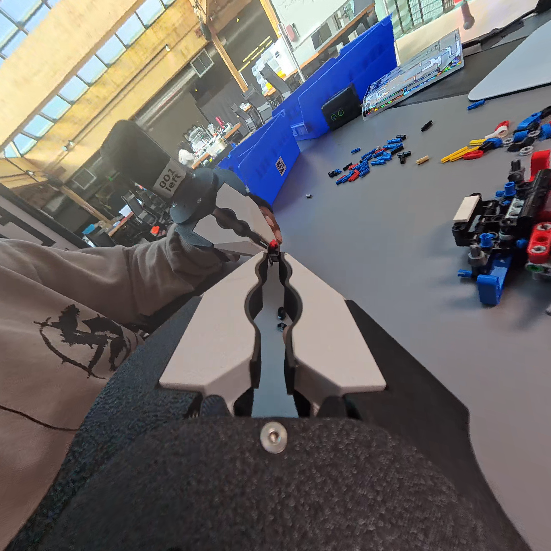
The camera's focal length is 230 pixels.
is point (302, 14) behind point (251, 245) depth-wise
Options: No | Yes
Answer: Yes
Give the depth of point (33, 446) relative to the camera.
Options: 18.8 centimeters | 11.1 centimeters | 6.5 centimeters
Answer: 18.8 centimeters
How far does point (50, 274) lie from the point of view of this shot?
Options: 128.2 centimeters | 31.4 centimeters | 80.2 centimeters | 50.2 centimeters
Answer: 31.4 centimeters
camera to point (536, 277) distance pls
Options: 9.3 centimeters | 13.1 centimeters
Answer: 13.1 centimeters
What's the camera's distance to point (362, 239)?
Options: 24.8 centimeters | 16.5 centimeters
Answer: 24.8 centimeters
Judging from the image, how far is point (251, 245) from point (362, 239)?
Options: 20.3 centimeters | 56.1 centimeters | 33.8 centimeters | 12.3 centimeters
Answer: 12.3 centimeters
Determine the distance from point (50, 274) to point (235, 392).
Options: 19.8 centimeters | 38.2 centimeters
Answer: 38.2 centimeters
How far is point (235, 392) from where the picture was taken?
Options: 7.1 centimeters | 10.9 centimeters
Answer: 7.1 centimeters
